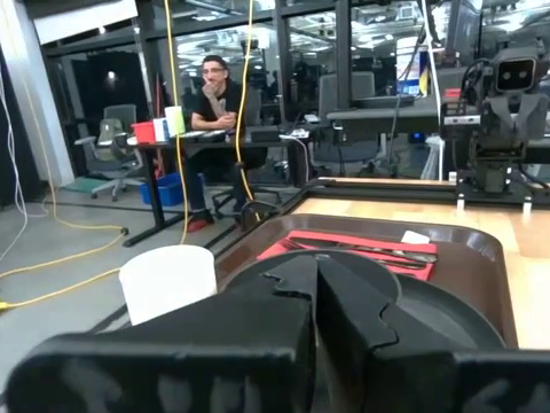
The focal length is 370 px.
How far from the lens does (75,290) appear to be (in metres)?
2.267

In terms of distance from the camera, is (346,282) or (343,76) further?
(343,76)

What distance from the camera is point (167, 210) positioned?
138.54 inches

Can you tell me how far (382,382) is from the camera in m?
0.059

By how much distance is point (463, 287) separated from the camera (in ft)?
1.416

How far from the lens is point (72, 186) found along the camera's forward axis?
4.606m

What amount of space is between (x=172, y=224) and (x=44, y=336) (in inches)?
59.30

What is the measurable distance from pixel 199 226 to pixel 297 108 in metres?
1.557

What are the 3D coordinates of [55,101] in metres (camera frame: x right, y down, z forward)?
(-2.730, -1.303, 4.637)

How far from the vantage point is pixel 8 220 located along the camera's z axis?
3734 millimetres

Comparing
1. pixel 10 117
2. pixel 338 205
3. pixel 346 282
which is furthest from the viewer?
pixel 10 117

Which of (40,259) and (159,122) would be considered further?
(40,259)

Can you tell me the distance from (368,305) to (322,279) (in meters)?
0.018

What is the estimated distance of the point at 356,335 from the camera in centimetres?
6.6

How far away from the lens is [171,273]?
33.2 centimetres

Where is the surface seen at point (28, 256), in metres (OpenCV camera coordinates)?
(-1.890, 0.383, 2.842)

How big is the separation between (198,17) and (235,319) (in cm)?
437.4

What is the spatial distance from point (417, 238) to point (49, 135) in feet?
16.684

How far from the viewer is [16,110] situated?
13.768ft

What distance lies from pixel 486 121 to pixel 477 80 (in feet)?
0.280

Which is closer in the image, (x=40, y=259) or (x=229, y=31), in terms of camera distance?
(x=40, y=259)

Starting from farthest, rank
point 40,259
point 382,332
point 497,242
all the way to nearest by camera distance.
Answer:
point 40,259, point 497,242, point 382,332

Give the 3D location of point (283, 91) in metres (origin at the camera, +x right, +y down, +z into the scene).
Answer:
(0.084, -1.120, 3.623)
